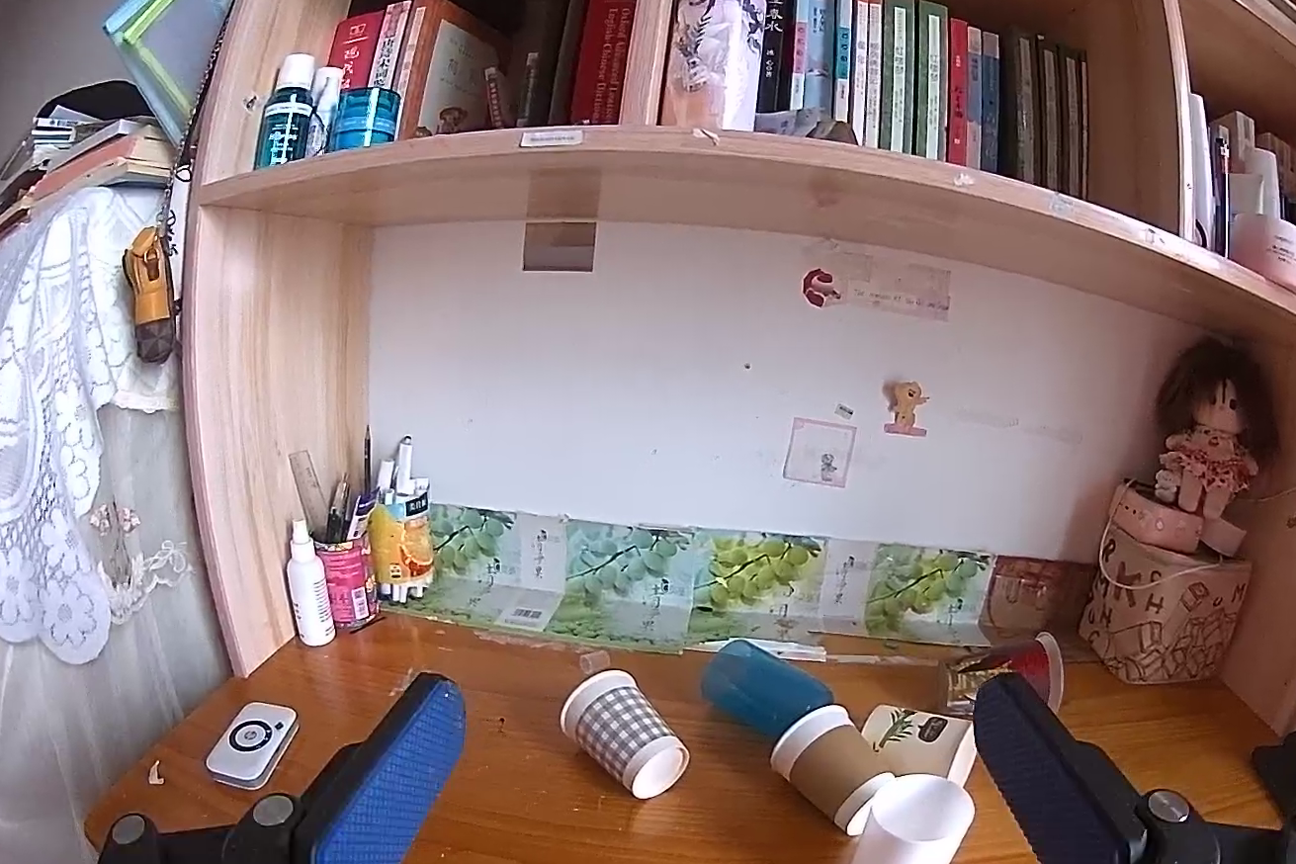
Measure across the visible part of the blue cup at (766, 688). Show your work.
Real size ≈ 6.3 cm
Endpoints: (745, 724), (783, 661)
Apparent size = √((783 − 745)² + (724 − 661)²) = 74 px
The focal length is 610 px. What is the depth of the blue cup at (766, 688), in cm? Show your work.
Depth = focal length × real size ÷ apparent size = 610 × 6.3 ÷ 74 = 51.9 cm
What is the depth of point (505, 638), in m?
0.611
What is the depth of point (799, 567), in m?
0.705
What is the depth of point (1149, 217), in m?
0.341
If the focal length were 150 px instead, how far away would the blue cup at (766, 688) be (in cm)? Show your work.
Depth = focal length × real size ÷ apparent size = 150 × 6.3 ÷ 74 = 12.8 cm
